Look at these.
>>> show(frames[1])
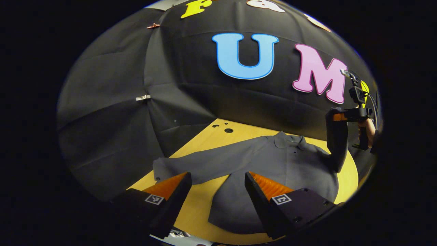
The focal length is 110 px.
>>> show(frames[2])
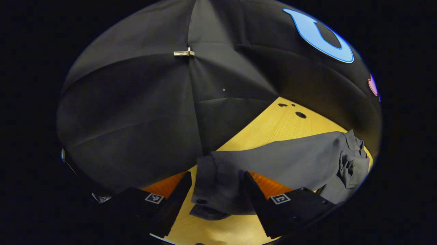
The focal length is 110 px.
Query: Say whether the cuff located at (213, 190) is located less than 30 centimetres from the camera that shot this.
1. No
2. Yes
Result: 2
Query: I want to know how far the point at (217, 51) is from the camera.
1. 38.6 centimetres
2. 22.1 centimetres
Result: 1
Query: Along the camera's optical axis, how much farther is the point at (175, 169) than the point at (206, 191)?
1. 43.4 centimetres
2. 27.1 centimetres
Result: 1
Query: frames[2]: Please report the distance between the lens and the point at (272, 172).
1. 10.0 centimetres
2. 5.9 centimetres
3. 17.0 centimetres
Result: 3
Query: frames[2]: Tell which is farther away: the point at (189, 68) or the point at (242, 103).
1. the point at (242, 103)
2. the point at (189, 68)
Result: 1
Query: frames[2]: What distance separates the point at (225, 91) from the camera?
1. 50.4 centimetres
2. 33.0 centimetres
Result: 1
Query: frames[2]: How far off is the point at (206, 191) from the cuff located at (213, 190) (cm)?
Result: 1.1 centimetres
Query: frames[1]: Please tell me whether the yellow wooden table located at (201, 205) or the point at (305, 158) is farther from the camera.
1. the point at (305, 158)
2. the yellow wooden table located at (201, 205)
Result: 1
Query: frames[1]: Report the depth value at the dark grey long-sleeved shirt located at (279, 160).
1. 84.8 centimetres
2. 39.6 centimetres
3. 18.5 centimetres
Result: 2
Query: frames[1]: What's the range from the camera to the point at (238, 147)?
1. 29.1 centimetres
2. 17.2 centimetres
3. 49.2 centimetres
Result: 3
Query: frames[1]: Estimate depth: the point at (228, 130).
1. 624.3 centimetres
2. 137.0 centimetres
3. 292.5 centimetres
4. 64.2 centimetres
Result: 4
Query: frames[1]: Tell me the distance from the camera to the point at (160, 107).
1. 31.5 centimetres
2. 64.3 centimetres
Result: 2
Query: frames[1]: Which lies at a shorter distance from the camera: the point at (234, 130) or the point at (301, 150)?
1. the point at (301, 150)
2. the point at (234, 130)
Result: 1
